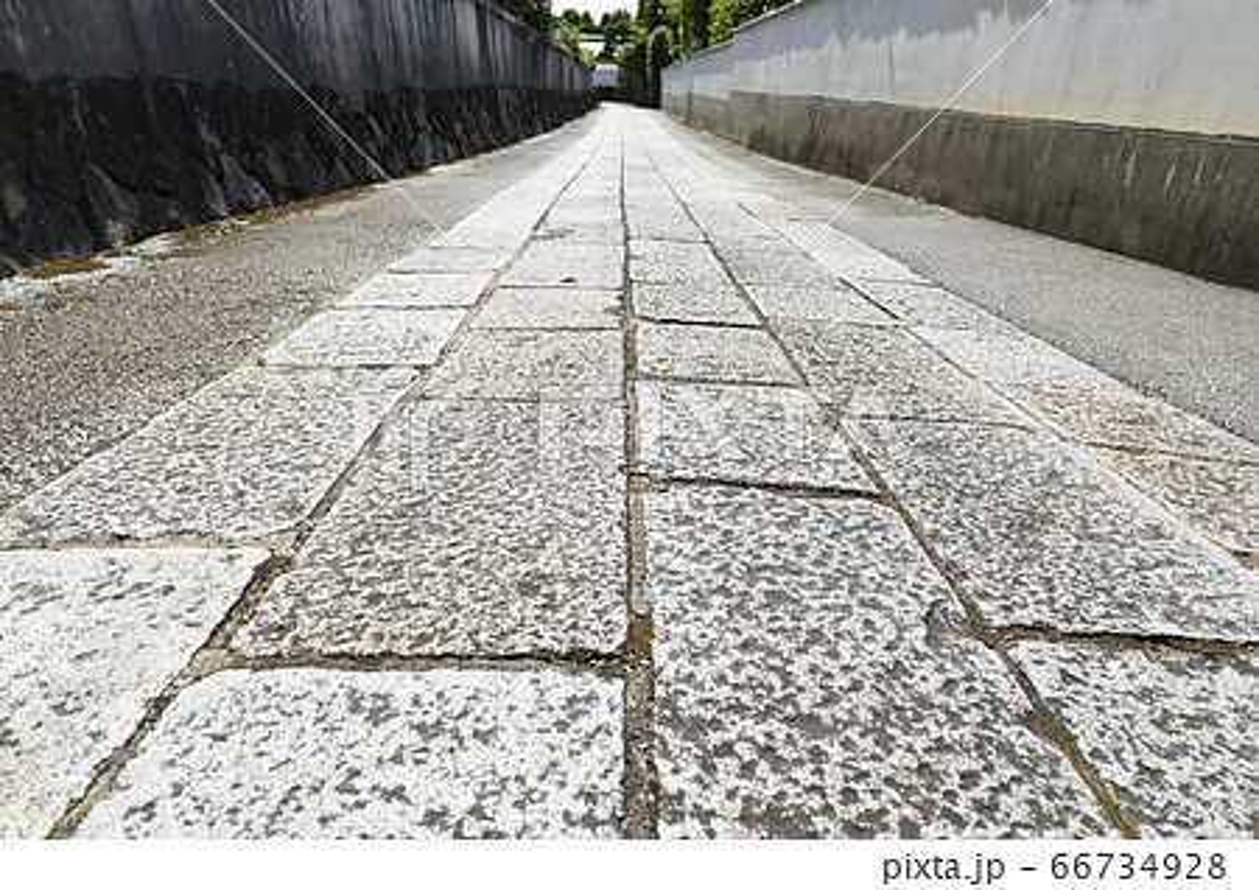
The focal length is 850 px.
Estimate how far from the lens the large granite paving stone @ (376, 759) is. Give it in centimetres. 76.6
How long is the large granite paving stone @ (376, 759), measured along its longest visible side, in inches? 17.7
